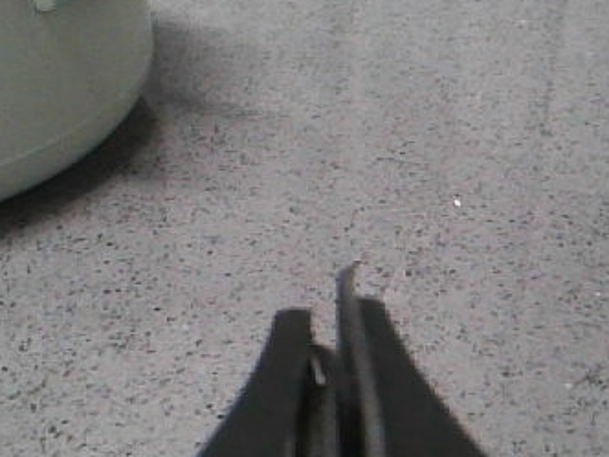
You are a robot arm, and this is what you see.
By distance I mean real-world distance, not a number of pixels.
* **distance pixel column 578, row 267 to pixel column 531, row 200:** 1.9 inches
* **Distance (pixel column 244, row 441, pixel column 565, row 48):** 19.9 inches
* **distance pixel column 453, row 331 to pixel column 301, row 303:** 2.4 inches
